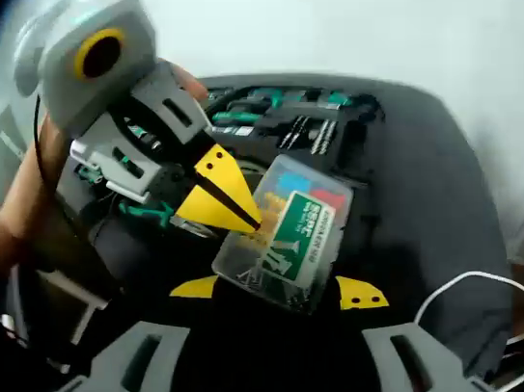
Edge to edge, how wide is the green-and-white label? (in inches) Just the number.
1.4
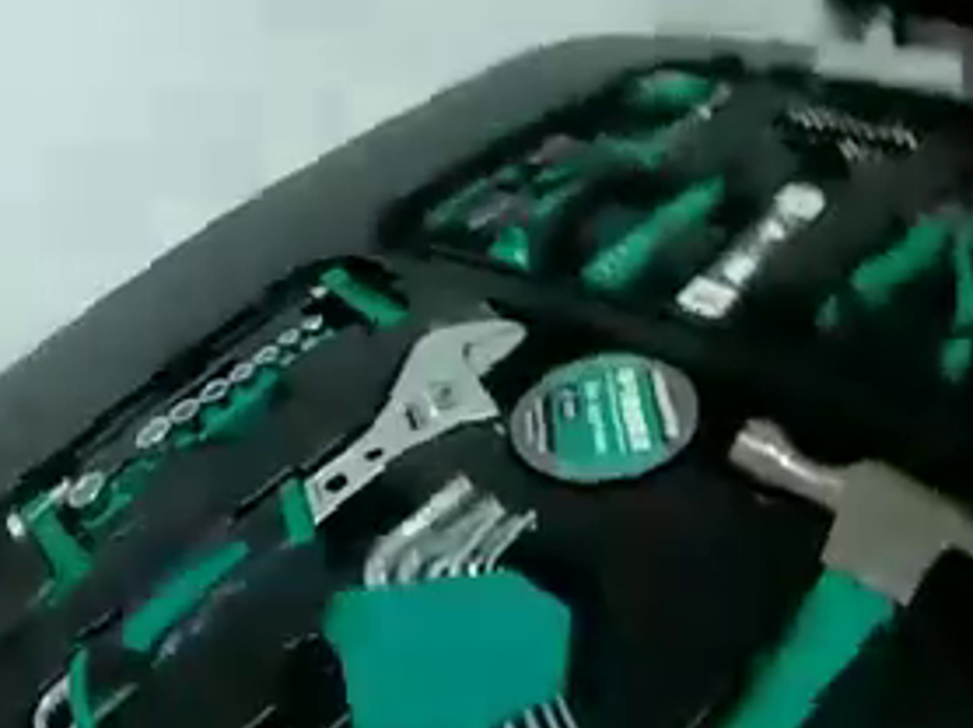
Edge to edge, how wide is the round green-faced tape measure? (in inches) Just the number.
2.2
